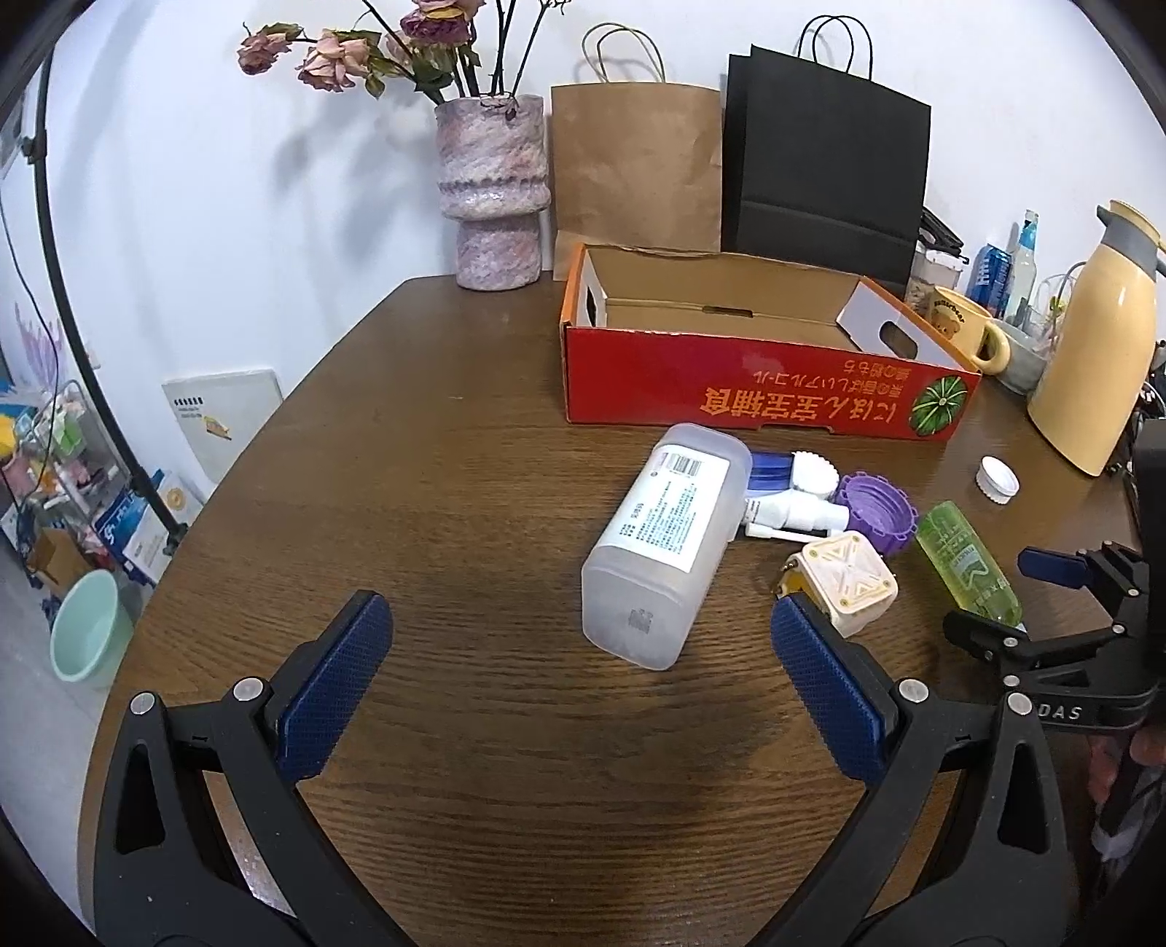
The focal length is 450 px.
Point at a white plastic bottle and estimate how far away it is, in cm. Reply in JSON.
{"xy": [649, 570], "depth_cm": 13.0}
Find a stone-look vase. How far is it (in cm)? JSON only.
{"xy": [492, 143], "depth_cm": 37.3}
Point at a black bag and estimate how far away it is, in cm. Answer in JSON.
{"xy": [823, 149], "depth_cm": 35.5}
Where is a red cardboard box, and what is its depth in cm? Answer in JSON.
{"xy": [718, 340], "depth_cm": 24.2}
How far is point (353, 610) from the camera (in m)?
0.091
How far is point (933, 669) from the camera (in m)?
0.148
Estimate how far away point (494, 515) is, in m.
0.232
